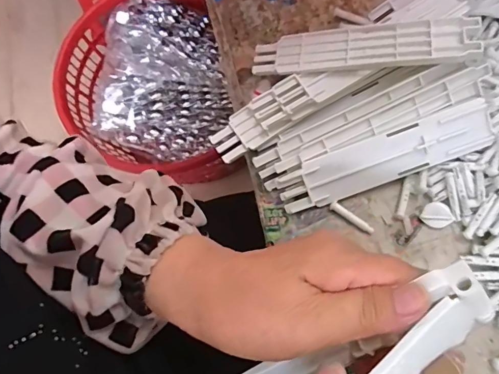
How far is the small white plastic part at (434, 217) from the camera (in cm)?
32.0
